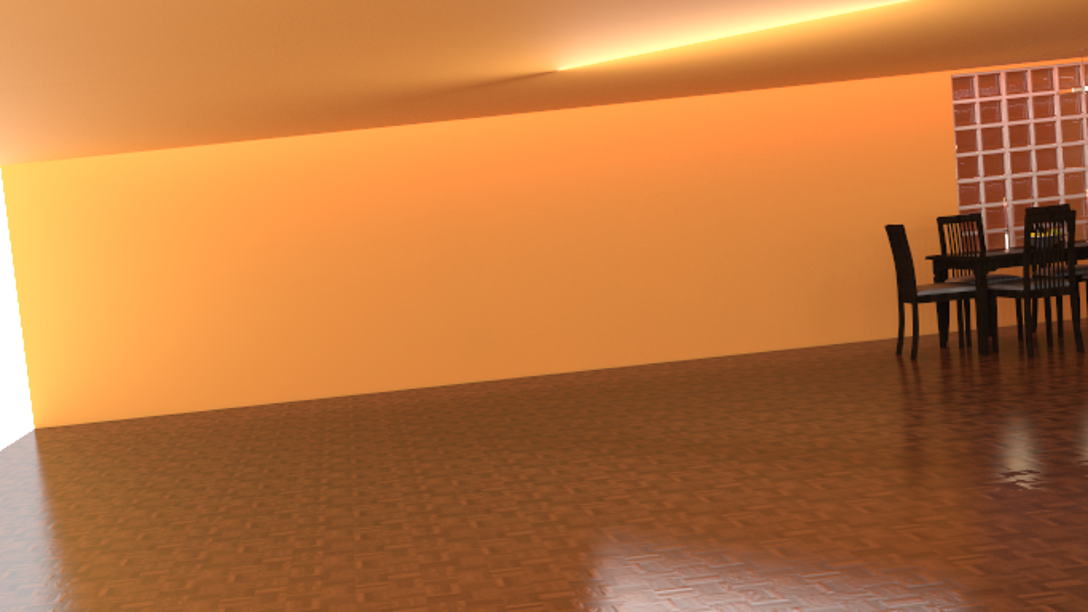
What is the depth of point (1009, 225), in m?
8.331
